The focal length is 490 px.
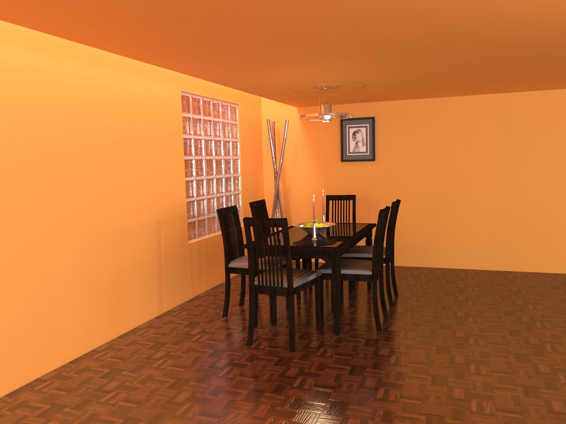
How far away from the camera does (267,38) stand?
2.34m

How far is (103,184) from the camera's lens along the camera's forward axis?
10.2 ft

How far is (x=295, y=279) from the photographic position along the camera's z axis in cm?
298

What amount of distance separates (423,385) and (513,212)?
9.46 feet

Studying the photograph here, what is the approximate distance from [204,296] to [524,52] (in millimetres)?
2963

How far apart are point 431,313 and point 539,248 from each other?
182 centimetres

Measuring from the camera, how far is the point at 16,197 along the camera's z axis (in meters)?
2.51

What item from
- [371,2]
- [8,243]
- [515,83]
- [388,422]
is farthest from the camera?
[515,83]

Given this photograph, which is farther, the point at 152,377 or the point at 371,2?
the point at 152,377

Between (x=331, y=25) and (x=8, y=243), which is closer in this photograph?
(x=331, y=25)

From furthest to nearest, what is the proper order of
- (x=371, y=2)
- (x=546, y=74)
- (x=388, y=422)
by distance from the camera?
(x=546, y=74) > (x=388, y=422) > (x=371, y=2)

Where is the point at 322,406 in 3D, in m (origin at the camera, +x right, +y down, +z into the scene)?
(0.18, 0.89, 2.26)

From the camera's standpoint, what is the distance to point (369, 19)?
81.7 inches

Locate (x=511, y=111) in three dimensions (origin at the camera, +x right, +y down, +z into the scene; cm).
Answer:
(216, -95, 464)

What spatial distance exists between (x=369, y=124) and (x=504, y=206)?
5.09 ft

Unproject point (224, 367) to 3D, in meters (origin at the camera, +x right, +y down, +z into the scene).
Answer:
(-0.33, 0.86, 2.71)

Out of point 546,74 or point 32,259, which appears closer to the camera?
point 32,259

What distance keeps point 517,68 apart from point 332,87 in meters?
1.35

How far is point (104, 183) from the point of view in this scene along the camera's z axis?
3121 mm

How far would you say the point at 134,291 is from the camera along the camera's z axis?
134 inches

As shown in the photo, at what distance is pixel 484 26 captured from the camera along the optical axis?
2233 mm

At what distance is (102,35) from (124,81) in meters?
1.12

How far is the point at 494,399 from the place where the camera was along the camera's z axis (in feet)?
7.45
